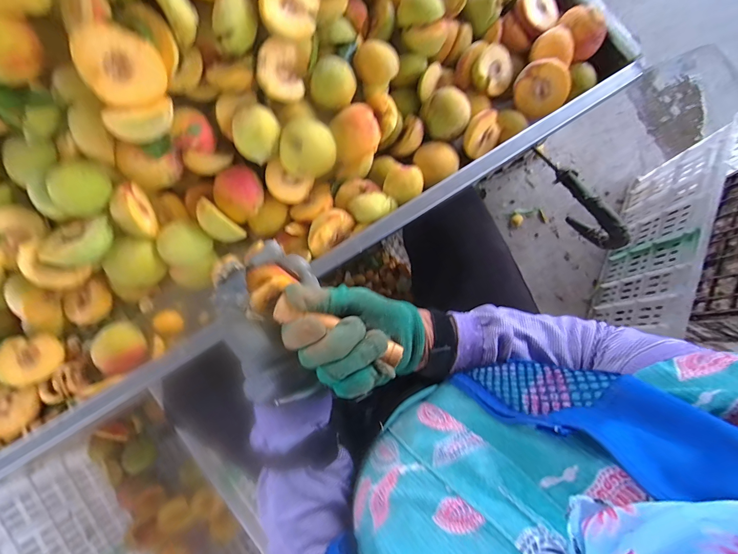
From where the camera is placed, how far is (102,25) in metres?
0.315

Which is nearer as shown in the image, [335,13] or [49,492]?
[335,13]

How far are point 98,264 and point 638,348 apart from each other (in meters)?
0.581

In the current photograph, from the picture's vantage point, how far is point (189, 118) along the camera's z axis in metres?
0.396

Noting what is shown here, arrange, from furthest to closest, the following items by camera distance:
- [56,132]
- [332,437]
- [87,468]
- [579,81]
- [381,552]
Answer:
[87,468] → [579,81] → [56,132] → [332,437] → [381,552]

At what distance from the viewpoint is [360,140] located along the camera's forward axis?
0.436 metres

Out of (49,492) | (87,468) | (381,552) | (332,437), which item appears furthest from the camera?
(87,468)

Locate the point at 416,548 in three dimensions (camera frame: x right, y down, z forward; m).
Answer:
(0.029, 0.169, 0.216)

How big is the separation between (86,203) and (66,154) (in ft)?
0.186

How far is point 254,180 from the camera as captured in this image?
1.441 ft

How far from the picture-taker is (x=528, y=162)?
964mm

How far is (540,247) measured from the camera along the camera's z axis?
3.049 feet

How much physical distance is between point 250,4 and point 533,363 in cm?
46.1

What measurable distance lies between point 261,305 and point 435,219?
13.60 inches

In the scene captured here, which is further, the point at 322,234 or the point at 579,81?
the point at 579,81

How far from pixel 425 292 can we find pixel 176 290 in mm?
384

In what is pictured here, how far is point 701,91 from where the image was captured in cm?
108.4

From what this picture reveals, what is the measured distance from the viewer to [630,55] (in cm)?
49.2

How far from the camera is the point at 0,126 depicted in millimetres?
356

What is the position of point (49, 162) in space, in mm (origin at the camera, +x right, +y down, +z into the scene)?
(-349, -125, 380)

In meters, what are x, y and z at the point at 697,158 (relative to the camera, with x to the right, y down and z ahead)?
(0.741, -0.266, 0.783)

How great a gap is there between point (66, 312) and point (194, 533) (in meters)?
0.585

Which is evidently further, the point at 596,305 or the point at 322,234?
the point at 596,305
